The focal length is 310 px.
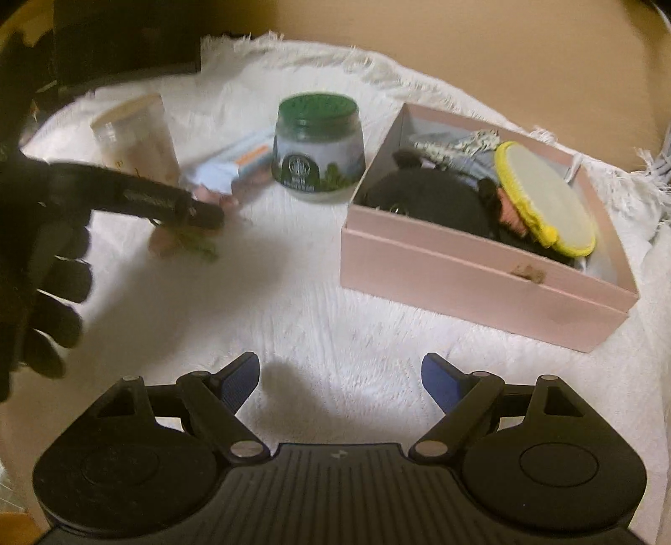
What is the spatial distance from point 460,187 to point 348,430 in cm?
15.3

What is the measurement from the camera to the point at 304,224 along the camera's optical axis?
0.821 ft

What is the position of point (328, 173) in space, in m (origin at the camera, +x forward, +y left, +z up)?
(0.239, 0.008, 0.087)

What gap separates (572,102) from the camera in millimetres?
234

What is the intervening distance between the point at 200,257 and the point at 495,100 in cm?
35.9

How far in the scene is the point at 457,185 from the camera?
0.173 meters

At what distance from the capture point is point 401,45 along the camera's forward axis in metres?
0.301

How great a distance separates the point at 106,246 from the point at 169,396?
23.9cm

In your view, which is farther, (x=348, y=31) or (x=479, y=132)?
(x=348, y=31)

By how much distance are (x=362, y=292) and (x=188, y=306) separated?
11.9 cm

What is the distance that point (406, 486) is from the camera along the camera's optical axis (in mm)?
47

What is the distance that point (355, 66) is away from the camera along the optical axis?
30.6 centimetres

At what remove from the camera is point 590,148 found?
0.252 metres

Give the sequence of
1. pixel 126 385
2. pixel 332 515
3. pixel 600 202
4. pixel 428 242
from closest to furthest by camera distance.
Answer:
pixel 332 515 → pixel 126 385 → pixel 428 242 → pixel 600 202

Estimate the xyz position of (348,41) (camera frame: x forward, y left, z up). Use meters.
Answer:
(0.329, -0.013, 0.325)

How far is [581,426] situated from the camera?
0.053 metres

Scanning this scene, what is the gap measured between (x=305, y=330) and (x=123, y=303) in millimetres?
142

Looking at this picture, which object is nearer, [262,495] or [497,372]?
[262,495]

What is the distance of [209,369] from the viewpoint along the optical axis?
0.168m

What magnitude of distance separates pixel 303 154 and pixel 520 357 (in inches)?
8.49

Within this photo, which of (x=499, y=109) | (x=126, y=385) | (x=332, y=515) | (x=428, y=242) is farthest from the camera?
(x=499, y=109)

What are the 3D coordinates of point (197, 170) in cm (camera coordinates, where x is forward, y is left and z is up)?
(26.9, 13.7, 11.0)

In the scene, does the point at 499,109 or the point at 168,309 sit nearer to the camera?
the point at 168,309
